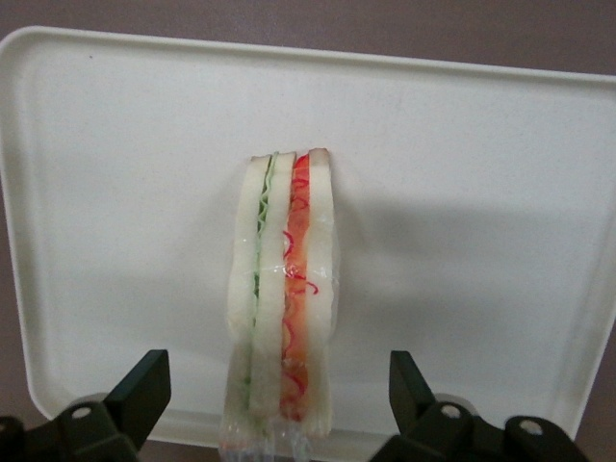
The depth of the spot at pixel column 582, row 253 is 23 cm.
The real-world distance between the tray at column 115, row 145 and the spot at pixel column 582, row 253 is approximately 29 cm.
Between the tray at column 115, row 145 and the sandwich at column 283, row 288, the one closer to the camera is the sandwich.
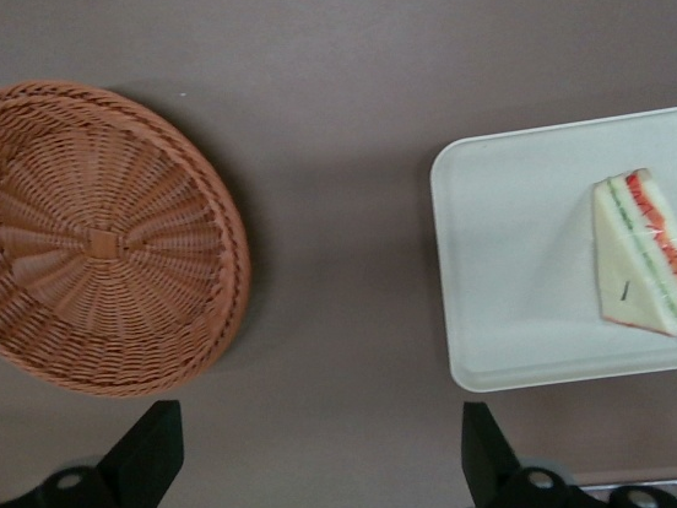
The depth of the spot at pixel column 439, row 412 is 52 cm.
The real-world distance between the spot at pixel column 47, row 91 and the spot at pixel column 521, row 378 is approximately 51 cm.
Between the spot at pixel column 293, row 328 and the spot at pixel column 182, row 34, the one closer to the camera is the spot at pixel column 182, row 34.
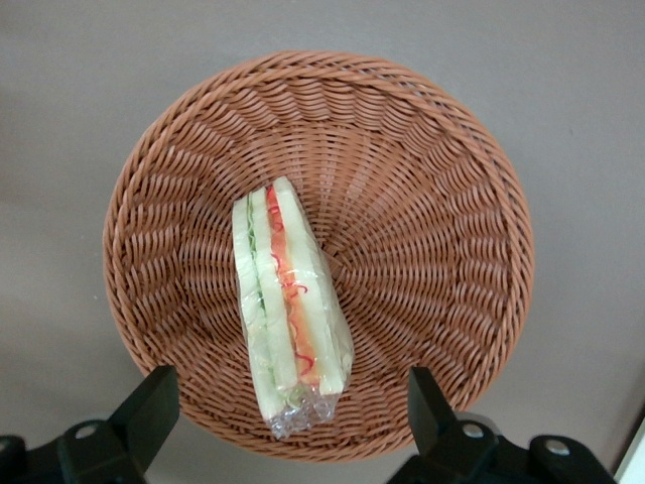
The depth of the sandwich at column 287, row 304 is 23 cm.
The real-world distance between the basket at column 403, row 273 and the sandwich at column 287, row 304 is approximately 11 cm.
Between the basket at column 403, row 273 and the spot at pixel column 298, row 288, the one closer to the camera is the spot at pixel column 298, row 288.
